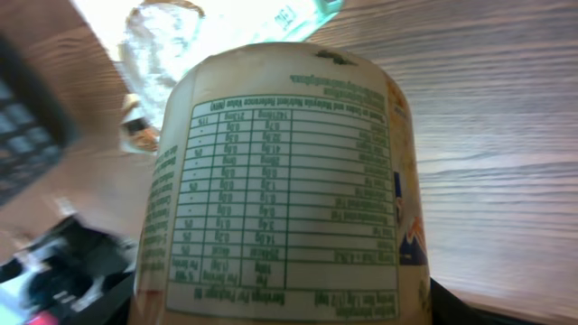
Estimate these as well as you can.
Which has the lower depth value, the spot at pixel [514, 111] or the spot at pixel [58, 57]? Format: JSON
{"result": "spot at pixel [514, 111]"}
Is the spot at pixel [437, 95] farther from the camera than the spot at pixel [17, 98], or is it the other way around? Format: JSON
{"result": "spot at pixel [17, 98]"}
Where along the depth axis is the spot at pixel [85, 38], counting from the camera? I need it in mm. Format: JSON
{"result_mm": 318}
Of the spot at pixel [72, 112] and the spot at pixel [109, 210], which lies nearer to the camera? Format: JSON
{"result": "spot at pixel [72, 112]"}
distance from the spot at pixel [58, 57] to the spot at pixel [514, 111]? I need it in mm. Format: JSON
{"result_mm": 476}
